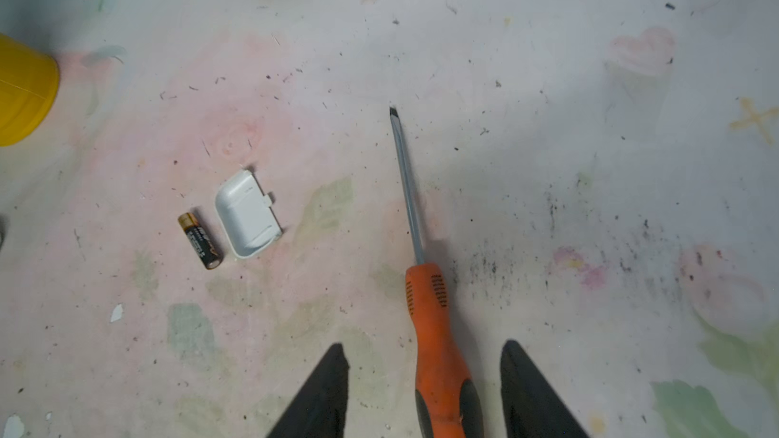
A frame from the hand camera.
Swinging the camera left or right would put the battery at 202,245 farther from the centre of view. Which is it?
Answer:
Right
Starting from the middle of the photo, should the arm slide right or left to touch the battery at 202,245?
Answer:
Left
